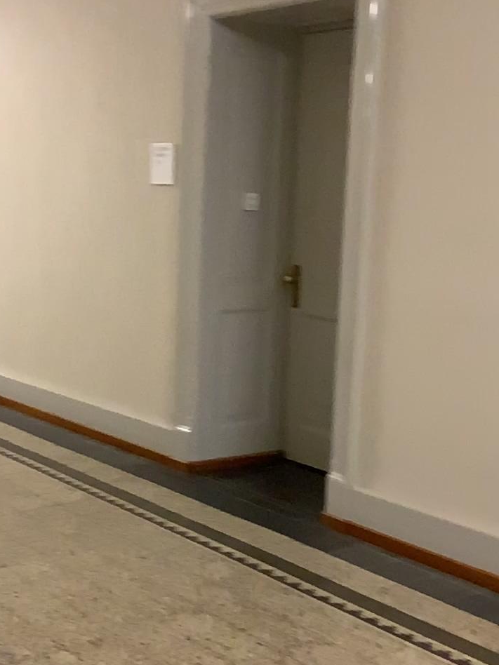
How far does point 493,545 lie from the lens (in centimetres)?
444

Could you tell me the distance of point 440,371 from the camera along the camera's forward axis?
4650 millimetres

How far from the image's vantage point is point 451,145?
15.0 ft

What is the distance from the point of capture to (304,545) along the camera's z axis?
483 centimetres

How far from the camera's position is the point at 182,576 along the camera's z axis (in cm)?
437

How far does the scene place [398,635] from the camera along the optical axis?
155 inches

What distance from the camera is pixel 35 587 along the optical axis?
13.7 feet

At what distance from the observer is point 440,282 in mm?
4637
